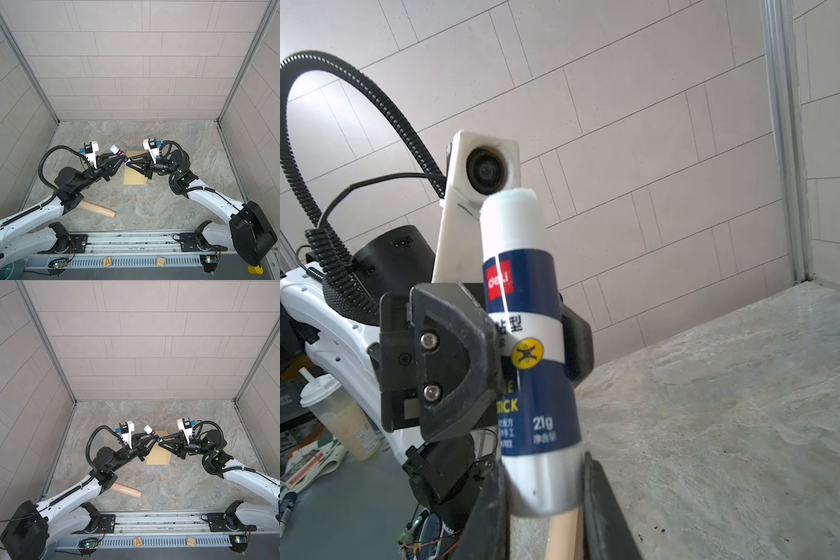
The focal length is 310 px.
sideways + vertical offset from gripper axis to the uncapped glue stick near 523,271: Left 0.6 cm, then up 5.2 cm
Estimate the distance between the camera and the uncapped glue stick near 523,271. About 9.6 cm
